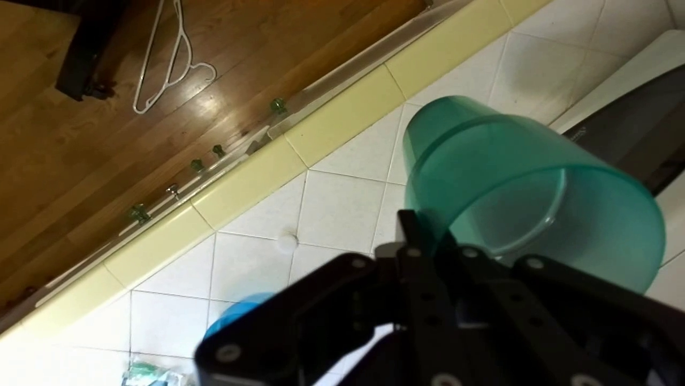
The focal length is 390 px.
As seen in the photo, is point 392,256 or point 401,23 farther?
point 401,23

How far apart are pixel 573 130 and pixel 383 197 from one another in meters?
0.245

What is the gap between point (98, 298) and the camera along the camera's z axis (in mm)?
555

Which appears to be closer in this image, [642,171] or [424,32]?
[642,171]

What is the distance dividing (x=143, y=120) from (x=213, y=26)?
0.411 meters

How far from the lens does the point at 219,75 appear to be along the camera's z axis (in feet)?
4.457

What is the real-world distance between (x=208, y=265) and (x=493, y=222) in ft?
1.467

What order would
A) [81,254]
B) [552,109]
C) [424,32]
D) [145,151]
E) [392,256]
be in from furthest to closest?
[81,254] > [145,151] > [552,109] > [424,32] > [392,256]

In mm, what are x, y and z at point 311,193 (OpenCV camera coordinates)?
(-47, -2, 535)

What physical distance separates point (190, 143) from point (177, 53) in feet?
1.007

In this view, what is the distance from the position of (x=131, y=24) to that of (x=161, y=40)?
0.100 metres

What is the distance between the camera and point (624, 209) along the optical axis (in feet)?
0.539

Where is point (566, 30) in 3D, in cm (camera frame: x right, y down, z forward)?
(27.9, -20.7, 49.6)

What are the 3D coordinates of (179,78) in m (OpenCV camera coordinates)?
(-0.570, -0.401, 1.350)

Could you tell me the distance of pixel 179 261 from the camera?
0.551 meters

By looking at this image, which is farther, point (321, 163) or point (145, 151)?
point (145, 151)

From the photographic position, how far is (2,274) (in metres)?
1.522

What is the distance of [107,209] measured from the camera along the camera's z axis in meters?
1.474

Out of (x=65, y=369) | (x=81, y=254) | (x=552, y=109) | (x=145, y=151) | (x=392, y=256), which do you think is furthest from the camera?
(x=81, y=254)

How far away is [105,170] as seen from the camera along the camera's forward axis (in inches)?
56.40

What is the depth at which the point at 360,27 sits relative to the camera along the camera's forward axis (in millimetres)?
1343

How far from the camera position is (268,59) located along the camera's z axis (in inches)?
53.25

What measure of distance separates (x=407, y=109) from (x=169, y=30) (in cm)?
111.3
